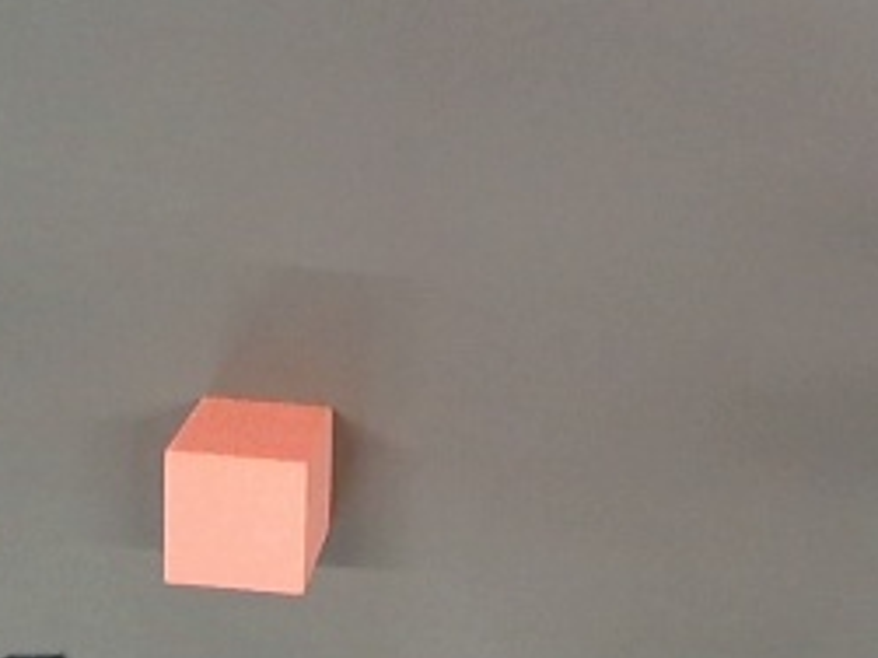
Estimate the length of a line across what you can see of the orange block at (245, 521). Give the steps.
Physical size ~ 8.3 cm
Endpoints: (243, 589), (251, 400)
Size in pixels = sqrt((251 - 243)**2 + (589 - 400)**2) = 189 px
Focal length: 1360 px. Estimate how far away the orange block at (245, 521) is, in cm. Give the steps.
Distance = focal length * physical size / size in pixels = 1360 * 8.3 / 189 = 59.7 cm
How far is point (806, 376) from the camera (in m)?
0.62
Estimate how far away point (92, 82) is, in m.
0.58
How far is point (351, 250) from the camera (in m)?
0.60
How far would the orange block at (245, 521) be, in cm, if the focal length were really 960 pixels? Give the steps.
Distance = focal length * physical size / size in pixels = 960 * 8.3 / 189 = 42.2 cm
